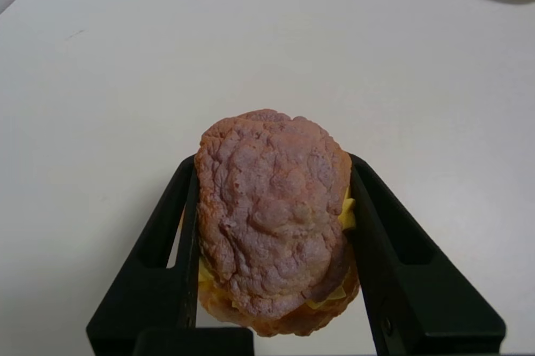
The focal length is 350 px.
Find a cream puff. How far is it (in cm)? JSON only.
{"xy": [273, 220], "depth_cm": 8.9}
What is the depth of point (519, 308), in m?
0.174
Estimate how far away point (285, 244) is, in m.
0.092
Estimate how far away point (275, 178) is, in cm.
9.3
